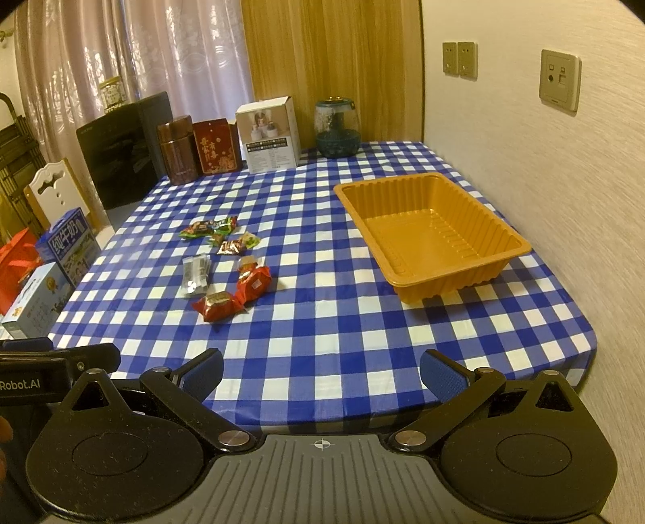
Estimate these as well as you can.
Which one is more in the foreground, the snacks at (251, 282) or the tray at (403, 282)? The tray is in front.
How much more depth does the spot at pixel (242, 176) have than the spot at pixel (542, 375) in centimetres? It's 68.7 centimetres farther away.
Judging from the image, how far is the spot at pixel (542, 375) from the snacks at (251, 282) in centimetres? Just about 35.6 centimetres.
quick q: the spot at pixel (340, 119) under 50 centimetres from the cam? No.
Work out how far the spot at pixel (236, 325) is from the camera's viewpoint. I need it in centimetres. I'd estimate 36.7 centimetres.
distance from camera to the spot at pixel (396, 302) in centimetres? About 36.9 centimetres from the camera.
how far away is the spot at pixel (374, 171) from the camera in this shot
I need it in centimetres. Roughly 67.9 centimetres from the viewpoint.
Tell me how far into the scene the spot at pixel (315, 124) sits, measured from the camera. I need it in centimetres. Estimated at 72.8 centimetres.
